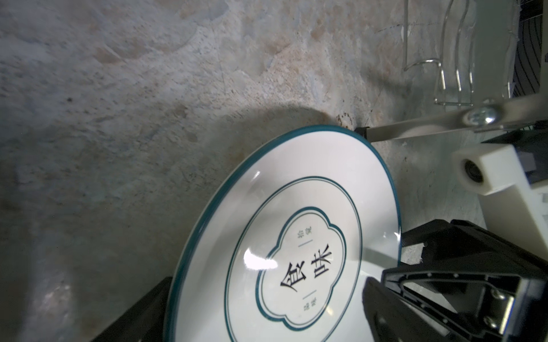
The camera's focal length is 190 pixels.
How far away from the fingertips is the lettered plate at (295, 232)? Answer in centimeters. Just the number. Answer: 5
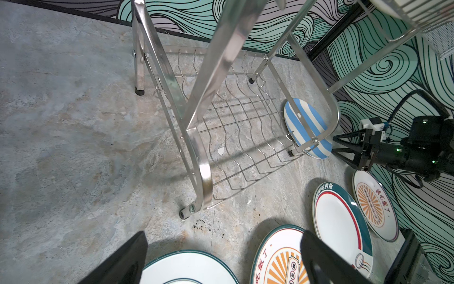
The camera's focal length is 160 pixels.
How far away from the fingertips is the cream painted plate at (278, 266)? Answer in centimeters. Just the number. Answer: 27
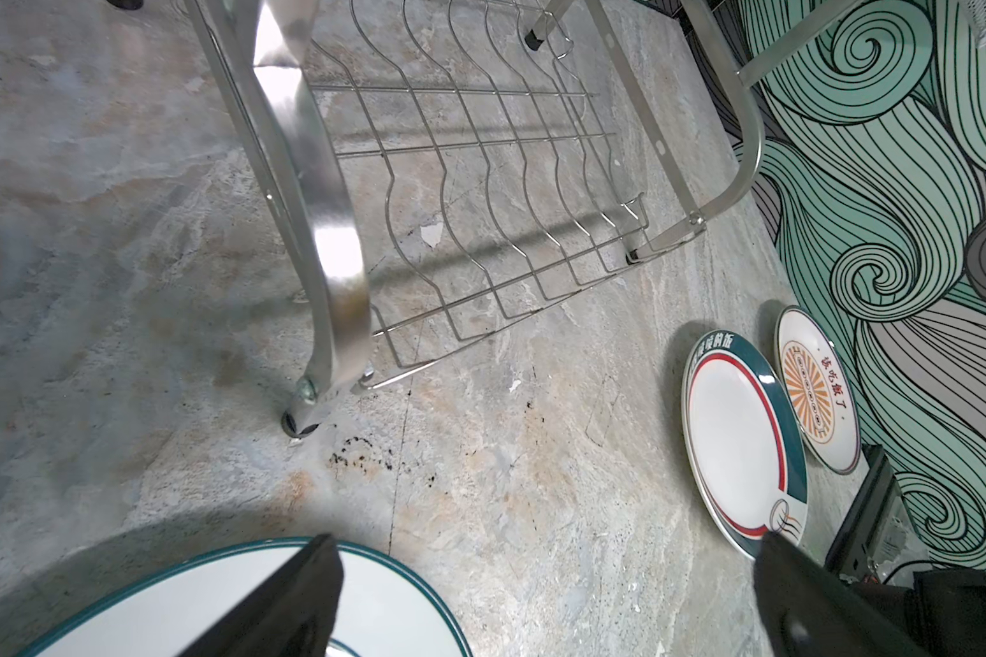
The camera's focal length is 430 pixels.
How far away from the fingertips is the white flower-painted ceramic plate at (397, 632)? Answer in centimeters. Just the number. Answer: 16
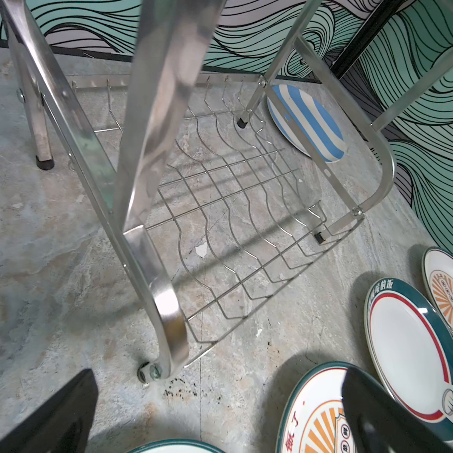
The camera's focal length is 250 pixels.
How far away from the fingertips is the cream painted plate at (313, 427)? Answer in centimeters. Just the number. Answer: 25
